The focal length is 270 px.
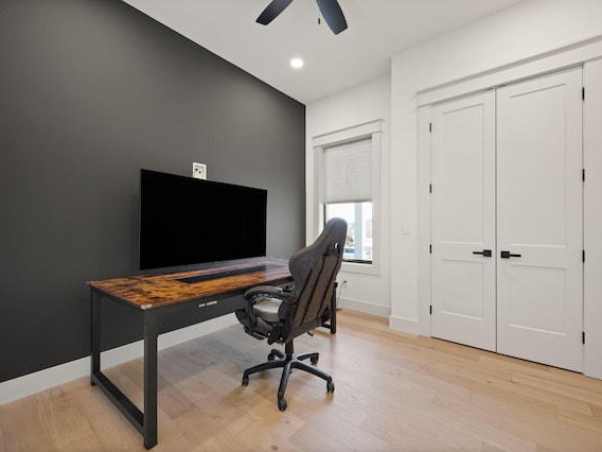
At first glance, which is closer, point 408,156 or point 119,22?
point 119,22

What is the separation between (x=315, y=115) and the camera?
419 cm

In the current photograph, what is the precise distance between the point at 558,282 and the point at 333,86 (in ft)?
10.8

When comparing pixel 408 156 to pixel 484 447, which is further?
pixel 408 156

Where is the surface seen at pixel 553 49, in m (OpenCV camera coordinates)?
(2.06, -1.44, 2.19)

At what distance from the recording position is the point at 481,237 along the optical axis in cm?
256

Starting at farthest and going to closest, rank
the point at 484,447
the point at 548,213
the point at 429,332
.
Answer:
1. the point at 429,332
2. the point at 548,213
3. the point at 484,447

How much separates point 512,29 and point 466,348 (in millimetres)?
2929

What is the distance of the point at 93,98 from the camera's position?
2.13 metres

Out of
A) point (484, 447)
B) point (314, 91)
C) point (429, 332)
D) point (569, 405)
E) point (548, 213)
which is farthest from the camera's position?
point (314, 91)

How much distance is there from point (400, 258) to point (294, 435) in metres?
2.08

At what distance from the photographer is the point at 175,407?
5.73 ft

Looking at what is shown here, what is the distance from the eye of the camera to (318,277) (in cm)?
177

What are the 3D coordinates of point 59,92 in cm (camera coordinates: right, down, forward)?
(-176, -97, 197)

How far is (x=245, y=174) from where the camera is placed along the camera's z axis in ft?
11.0

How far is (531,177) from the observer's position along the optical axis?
2.33 meters

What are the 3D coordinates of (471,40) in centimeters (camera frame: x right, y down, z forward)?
(163, -177, 257)

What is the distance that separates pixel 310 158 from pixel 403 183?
170cm

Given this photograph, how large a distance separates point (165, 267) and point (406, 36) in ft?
10.7

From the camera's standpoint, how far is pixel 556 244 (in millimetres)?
2230

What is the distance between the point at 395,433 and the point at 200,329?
6.83 ft

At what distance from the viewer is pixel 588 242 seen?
2.09 meters

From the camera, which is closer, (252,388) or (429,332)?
(252,388)
